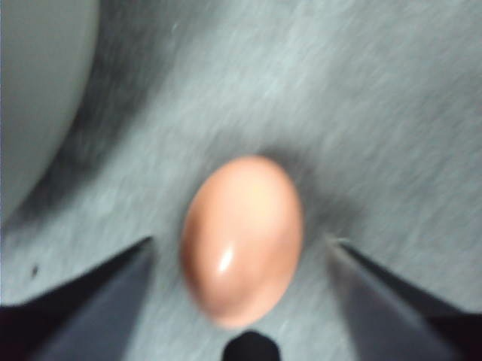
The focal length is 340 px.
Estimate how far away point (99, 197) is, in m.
0.153
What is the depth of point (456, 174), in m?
0.145
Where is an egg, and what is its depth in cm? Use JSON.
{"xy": [242, 240], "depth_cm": 11.2}
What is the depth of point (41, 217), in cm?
15.4
